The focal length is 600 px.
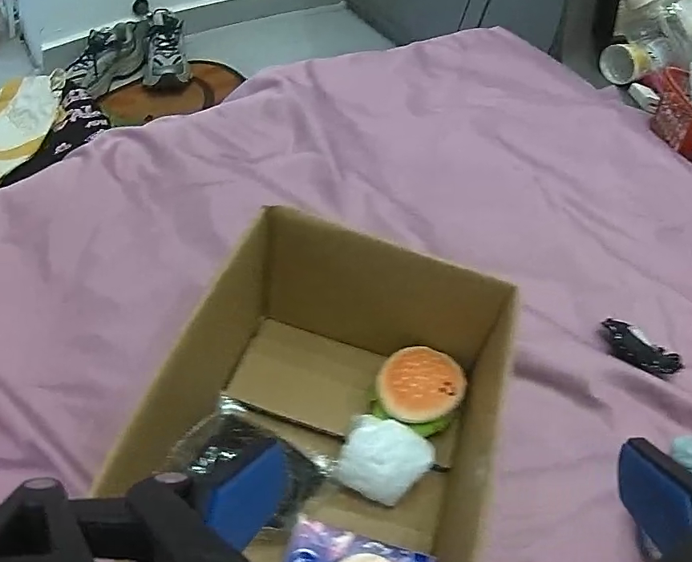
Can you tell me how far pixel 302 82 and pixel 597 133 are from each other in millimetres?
311

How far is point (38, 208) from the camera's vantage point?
1.366ft

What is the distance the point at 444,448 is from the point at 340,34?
145.4cm

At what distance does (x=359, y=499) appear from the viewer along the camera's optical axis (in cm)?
31.3

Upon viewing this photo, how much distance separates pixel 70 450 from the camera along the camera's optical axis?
0.311 m

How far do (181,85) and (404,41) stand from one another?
0.650 metres

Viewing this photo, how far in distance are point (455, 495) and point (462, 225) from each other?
0.797 feet

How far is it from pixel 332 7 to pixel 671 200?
137.7cm

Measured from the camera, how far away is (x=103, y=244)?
16.04 inches

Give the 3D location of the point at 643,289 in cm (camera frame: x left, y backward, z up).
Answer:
(-24.5, -45.2, -0.5)

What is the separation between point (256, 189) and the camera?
17.91 inches

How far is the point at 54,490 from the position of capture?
91mm

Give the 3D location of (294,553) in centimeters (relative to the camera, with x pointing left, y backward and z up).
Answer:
(2.8, -26.2, -12.7)

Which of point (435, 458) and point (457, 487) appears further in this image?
point (435, 458)

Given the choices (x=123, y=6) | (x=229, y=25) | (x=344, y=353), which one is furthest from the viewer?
(x=229, y=25)

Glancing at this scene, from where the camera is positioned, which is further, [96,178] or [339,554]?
[96,178]

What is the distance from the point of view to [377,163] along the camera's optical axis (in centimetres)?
49.9

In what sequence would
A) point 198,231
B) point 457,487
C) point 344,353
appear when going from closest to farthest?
point 457,487 → point 344,353 → point 198,231

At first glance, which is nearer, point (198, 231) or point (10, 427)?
point (10, 427)

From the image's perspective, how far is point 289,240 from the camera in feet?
1.131

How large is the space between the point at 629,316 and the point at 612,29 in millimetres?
527

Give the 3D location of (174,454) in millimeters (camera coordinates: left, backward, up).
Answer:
(86, -276, -83)

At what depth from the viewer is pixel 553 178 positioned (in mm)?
523
